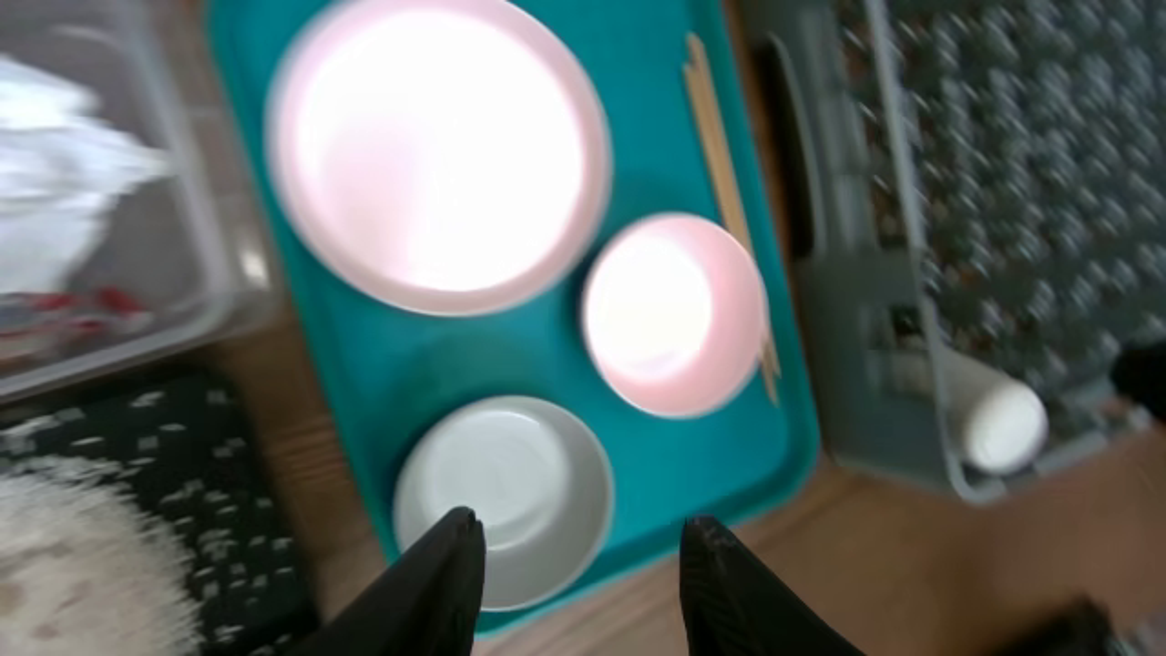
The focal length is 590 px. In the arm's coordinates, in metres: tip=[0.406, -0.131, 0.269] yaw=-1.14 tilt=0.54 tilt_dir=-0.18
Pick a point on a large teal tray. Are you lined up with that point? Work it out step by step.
Large teal tray: pixel (407, 365)
Going straight down, the gripper lands at: (433, 373)
Offset right in the image ≈ -0.015 m
Offset up in the image ≈ 0.005 m
Image right, in the arm's axes = (cos(yaw), sin(yaw)) = (cos(-1.14), sin(-1.14)) = (0.418, -0.909)
Image up, in the arm's axes = (-sin(yaw), cos(yaw)) = (0.909, 0.418)
Move = offset right · image right + offset up · image up = -0.015 · (0.418, -0.909) + 0.005 · (0.909, 0.418) = (-0.002, 0.016) m
New position = tip + move = (0.406, -0.131) + (-0.002, 0.016) = (0.404, -0.115) m
Length of the move = √((-0.002)² + 0.016²) = 0.016 m
Lined up (within 0.02 m)? 0.016 < 0.02, so yes
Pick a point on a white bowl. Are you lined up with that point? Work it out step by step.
White bowl: pixel (439, 139)
Going straight down, the gripper lands at: (433, 373)
Offset right in the image ≈ 0.002 m
Offset up in the image ≈ 0.139 m
Image right, in the arm's axes = (cos(yaw), sin(yaw)) = (cos(-1.14), sin(-1.14)) = (0.418, -0.909)
Image up, in the arm's axes = (-sin(yaw), cos(yaw)) = (0.909, 0.418)
Move = offset right · image right + offset up · image up = 0.002 · (0.418, -0.909) + 0.139 · (0.909, 0.418) = (0.127, 0.056) m
New position = tip + move = (0.406, -0.131) + (0.127, 0.056) = (0.533, -0.075) m
Length of the move = √(0.127² + 0.056²) = 0.139 m
Lined up (within 0.02 m)? 0.139 ≥ 0.02, so no
